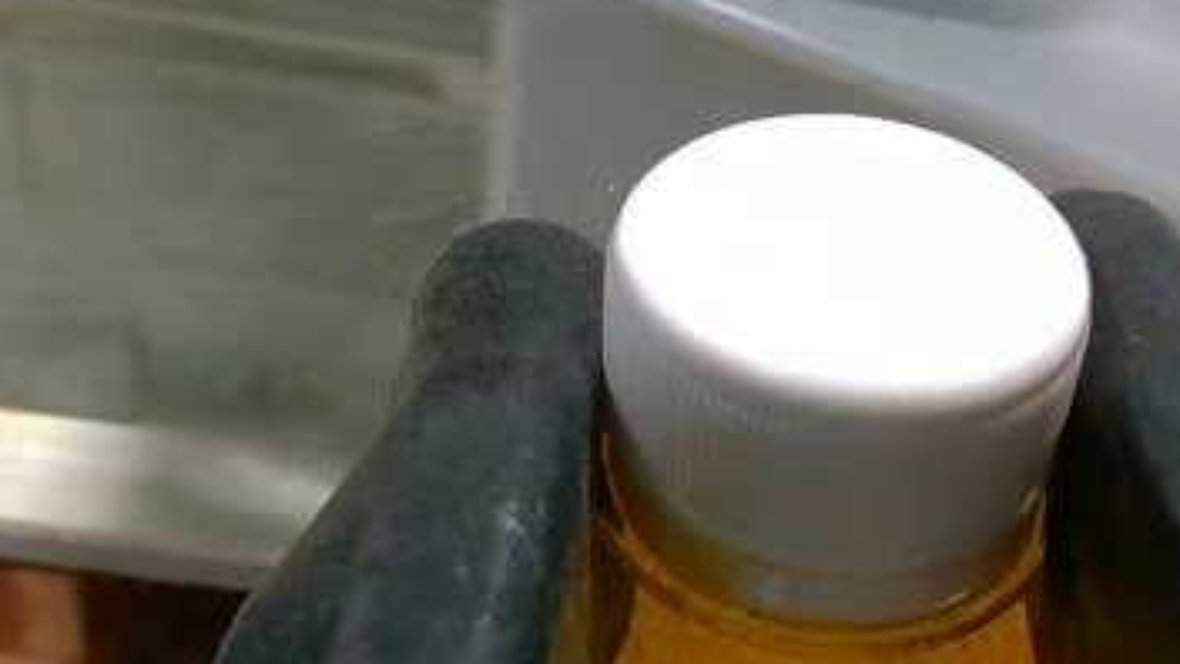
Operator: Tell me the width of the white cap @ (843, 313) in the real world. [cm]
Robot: Approximately 2.6 centimetres.
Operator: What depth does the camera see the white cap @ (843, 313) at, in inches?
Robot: About 2.8 inches from the camera.
